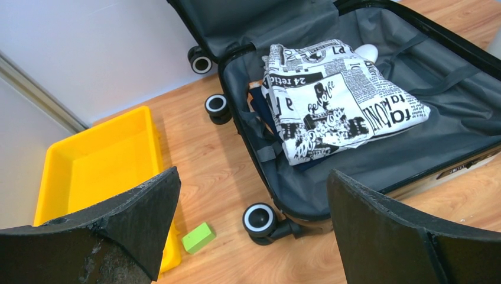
[request] Calling sorted(objects, key=lambda o: o.y) on pixel coordinates with y pointing down, which is first, the small green block at (201,236) or the black wheel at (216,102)?
[reply] the black wheel
[request] For the newspaper-print cloth at (340,107) to come early in a sideways sweep across the picture, which side should the sweep start on, left or right?
[reply] right
